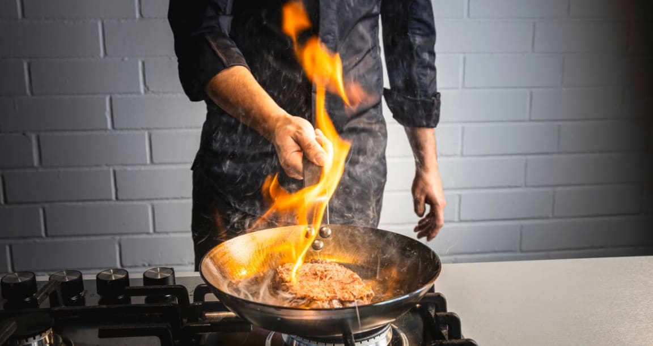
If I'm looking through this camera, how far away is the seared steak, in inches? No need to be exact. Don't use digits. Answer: Thirty-four inches.
